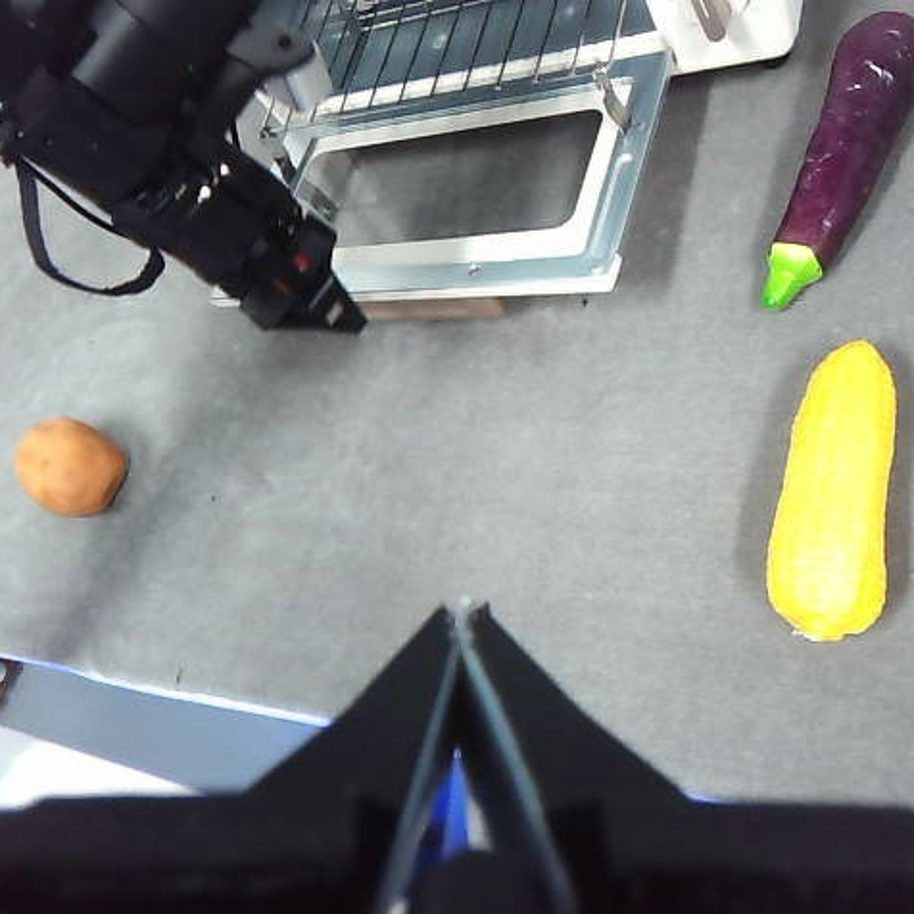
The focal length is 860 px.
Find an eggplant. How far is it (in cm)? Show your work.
Position in the image: (878, 58)
Endpoints: (806, 151), (878, 174)
Span in pixels = √((878 - 806)² + (174 - 151)²) = 76 px
True span ≈ 3.7 cm
Distance = focal length · true span / span in pixels = 860 · 3.7 / 76 = 41.9 cm
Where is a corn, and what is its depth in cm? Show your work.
Position in the image: (826, 542)
Endpoints: (823, 640), (839, 348)
Span in pixels = √((839 - 823)² + (640 - 348)²) = 292 px
True span ≈ 13.0 cm
Distance = focal length · true span / span in pixels = 860 · 13.0 / 292 = 38.3 cm
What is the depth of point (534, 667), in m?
0.108
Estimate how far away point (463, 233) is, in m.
0.574
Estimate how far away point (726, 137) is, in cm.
50.6
